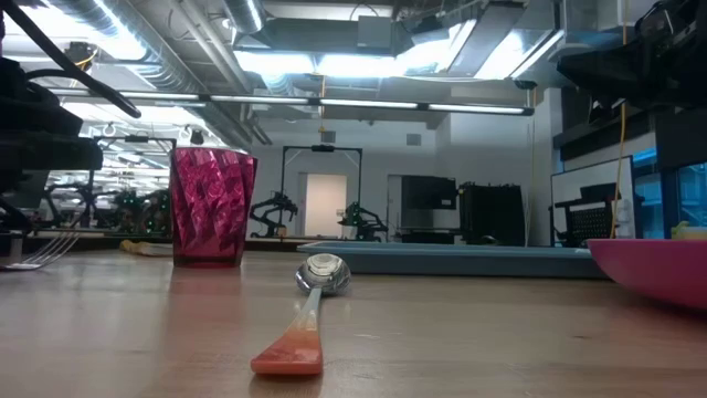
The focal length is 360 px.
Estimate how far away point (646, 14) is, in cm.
40.3
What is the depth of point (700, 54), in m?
0.303
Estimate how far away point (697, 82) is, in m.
0.358
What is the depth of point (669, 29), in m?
0.376
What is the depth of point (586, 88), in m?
0.407
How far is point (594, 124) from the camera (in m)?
0.456
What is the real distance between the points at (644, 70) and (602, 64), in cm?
3.9
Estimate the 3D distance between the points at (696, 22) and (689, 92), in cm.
9.0
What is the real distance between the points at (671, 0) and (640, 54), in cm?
7.6
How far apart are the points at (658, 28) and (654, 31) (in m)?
0.007
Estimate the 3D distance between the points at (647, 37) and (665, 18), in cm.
5.5
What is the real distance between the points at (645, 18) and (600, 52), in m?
0.087
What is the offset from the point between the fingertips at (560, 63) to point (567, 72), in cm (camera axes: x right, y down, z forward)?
0.8, 1.0, 0.0
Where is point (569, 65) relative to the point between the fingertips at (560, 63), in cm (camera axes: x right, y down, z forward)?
0.4, 0.6, -1.0
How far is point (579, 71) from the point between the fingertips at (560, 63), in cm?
2.2
